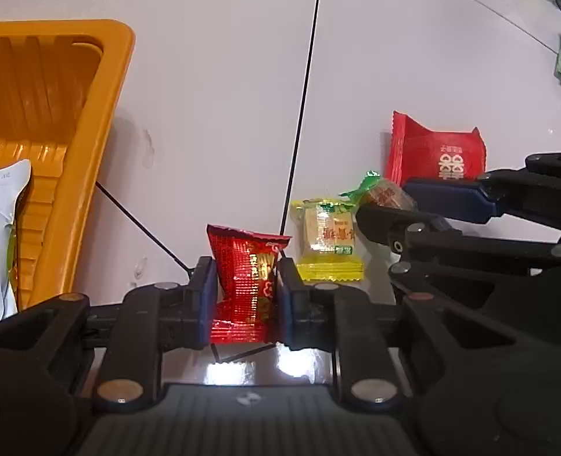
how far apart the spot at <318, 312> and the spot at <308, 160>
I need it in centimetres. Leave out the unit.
13.7
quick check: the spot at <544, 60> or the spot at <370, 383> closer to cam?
spot at <370, 383>
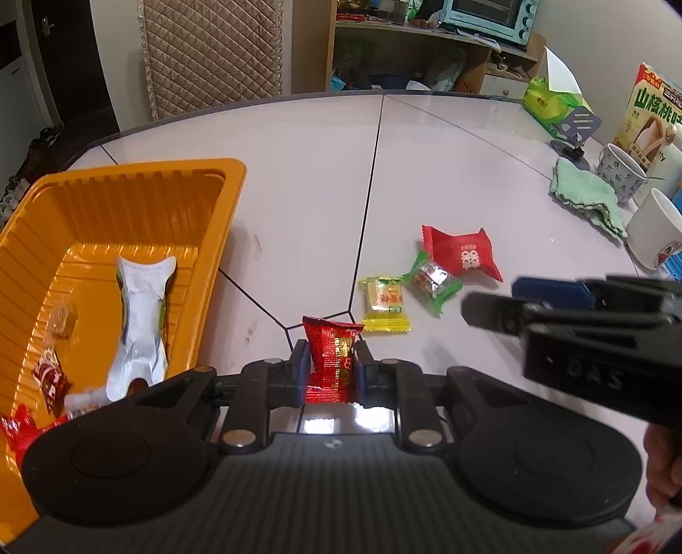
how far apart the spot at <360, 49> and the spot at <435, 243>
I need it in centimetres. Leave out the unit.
120.3
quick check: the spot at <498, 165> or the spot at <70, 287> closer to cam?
spot at <70, 287>
